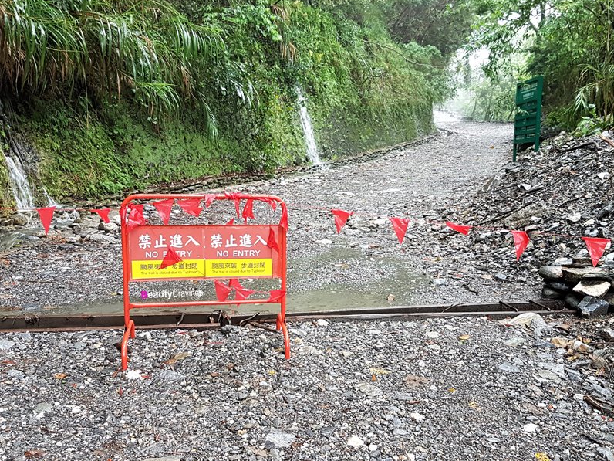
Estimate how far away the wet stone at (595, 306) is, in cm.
333.2
